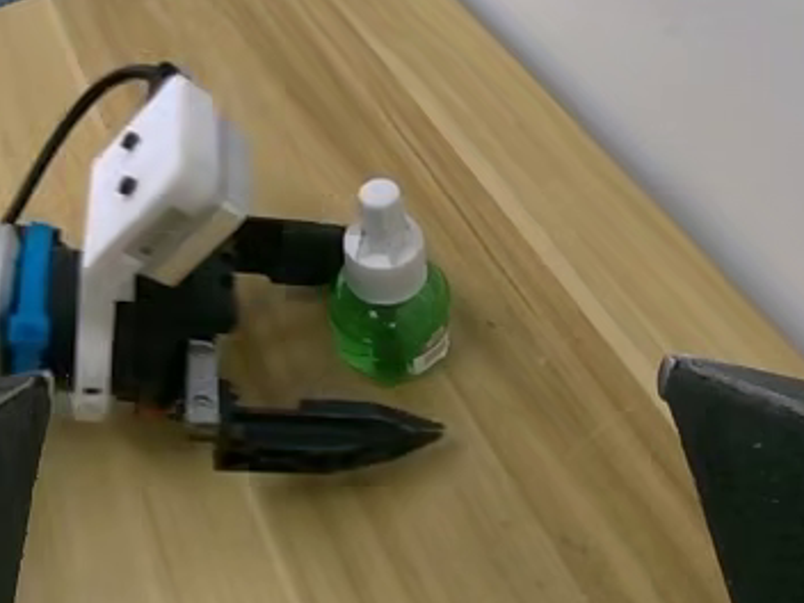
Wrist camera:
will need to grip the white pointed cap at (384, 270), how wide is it 2.5 cm.
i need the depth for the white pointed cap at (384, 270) 28.6 cm.
